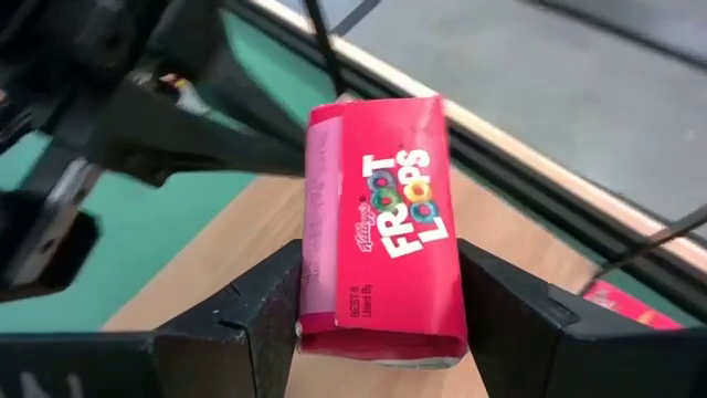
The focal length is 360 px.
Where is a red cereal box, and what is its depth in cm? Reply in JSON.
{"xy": [381, 305], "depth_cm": 8.3}
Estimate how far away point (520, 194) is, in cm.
24.0
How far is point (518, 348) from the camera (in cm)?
7.0
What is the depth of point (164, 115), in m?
0.124
